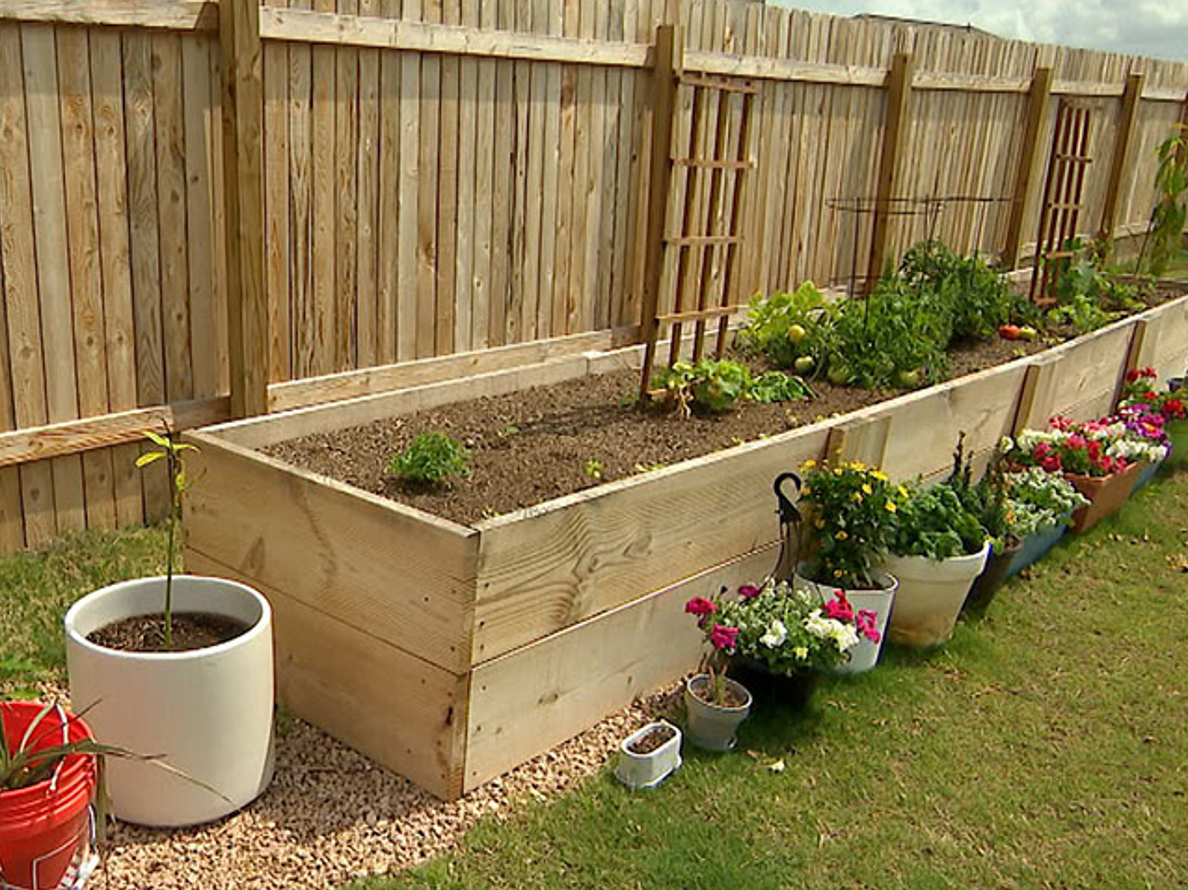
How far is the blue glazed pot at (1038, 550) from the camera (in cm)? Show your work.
Endpoints: (1007, 569), (1068, 527)
Real size ≈ 31.3 cm
Size in pixels = sqrt((1068 - 1007)^2 + (569 - 527)^2) = 74 px
Focal length ≈ 1160 px
Depth = focal length * real size / size in pixels = 1160 * 31.3 / 74 = 490.6 cm
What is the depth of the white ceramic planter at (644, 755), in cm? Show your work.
Endpoints: (648, 722), (648, 789)
Real size ≈ 18.2 cm
Size in pixels = 789 - 722 = 67 px
Depth = focal length * real size / size in pixels = 1160 * 18.2 / 67 = 315.1 cm
